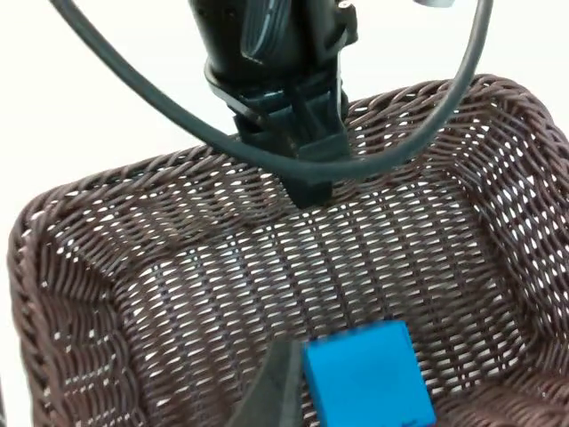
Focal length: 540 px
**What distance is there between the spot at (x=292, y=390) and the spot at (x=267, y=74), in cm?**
15.9 cm

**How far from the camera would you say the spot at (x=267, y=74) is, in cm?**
22.1 cm

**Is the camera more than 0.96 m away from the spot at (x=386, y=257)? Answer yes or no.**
No

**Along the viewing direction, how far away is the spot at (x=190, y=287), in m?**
0.372 m

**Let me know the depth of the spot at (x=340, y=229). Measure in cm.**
39.7 cm

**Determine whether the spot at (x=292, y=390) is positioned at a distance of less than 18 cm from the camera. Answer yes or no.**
Yes

